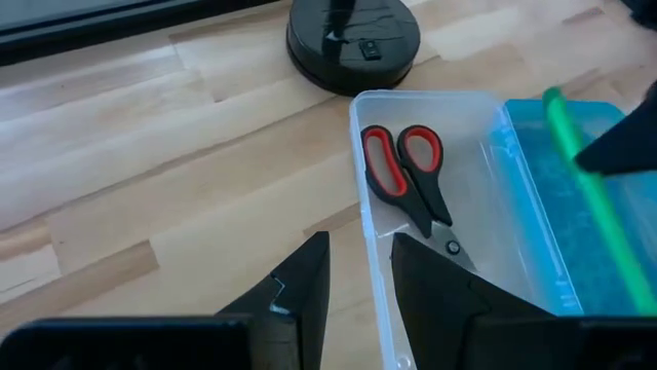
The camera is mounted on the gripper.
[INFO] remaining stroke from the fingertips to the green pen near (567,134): 0.093m
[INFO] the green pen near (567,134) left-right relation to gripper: right
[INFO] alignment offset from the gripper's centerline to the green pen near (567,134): 0.126m right, 0.020m up
